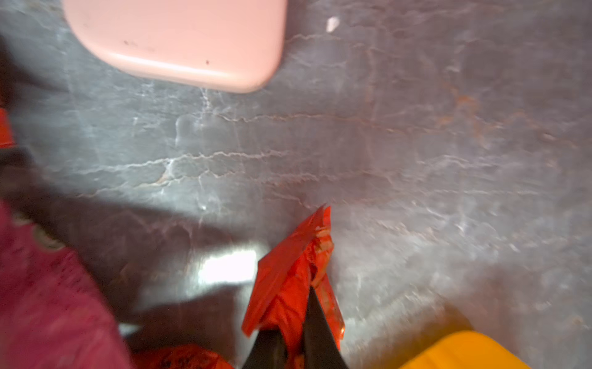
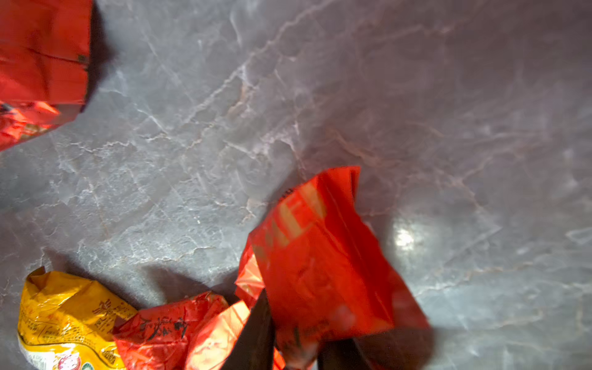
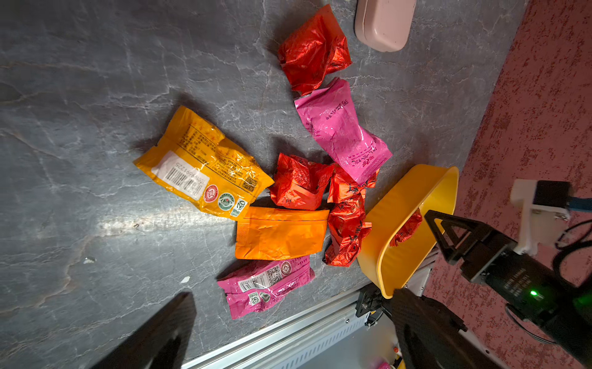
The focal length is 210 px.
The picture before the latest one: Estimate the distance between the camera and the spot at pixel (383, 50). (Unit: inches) 3.0 inches
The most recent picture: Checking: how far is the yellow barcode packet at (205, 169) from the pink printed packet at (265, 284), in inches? 5.6 inches
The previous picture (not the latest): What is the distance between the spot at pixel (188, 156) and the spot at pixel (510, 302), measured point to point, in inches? 6.4 inches
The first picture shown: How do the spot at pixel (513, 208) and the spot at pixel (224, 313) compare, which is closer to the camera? The spot at pixel (224, 313)
